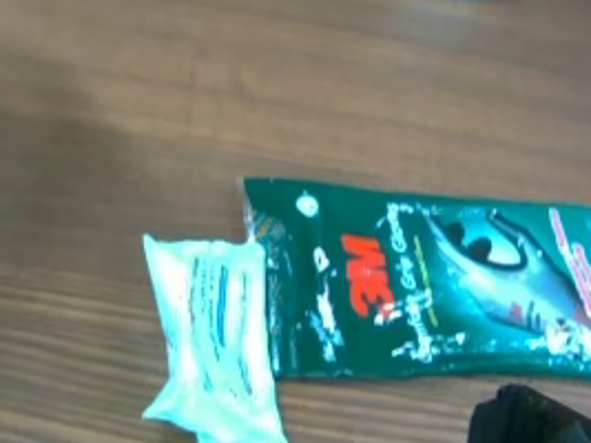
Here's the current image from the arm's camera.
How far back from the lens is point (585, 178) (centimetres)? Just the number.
62.6
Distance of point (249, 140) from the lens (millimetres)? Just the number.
531
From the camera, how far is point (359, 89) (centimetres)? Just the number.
59.8
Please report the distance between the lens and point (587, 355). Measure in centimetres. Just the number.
50.8
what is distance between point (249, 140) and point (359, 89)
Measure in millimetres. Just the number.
118
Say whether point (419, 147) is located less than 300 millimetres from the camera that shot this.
no
